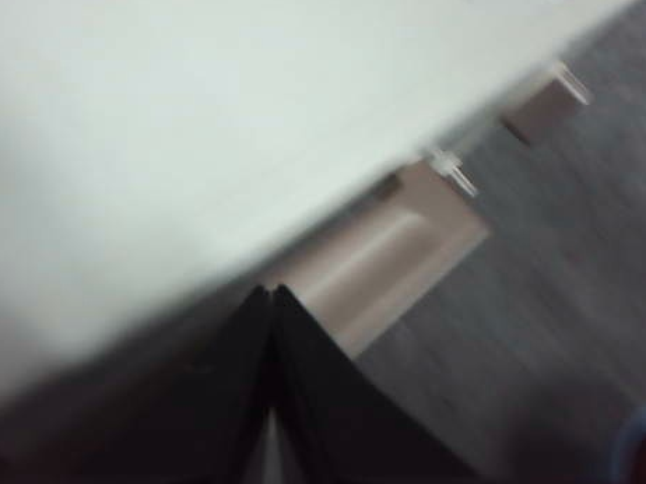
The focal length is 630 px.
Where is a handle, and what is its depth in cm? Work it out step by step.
Location: (388, 260)
Endpoints: (348, 223), (416, 299)
Size in pixels = sqrt((416 - 348)**2 + (299 - 223)**2) = 102 px
Physical size ~ 2.2 cm
Distance = focal length * physical size / size in pixels = 630 * 2.2 / 102 = 13.6 cm
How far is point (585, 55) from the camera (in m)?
0.586
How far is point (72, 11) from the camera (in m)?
0.139
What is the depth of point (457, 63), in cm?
17.0
